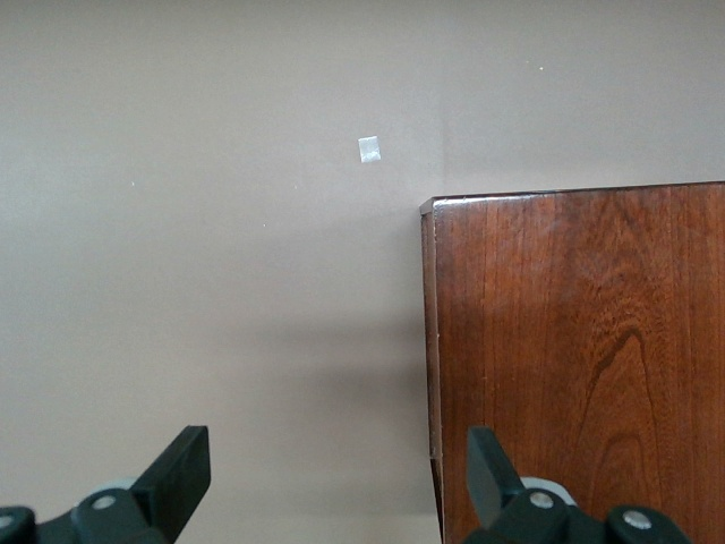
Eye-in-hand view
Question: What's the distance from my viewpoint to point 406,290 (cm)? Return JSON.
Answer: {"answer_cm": 56.6}

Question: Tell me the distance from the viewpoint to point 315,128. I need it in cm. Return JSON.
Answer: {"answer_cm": 54.8}

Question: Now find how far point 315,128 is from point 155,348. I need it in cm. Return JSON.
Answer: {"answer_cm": 36.4}

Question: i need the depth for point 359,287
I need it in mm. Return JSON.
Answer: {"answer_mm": 569}

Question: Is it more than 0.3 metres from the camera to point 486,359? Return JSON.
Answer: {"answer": true}

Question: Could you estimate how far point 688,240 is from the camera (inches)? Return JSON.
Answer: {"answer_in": 13.4}

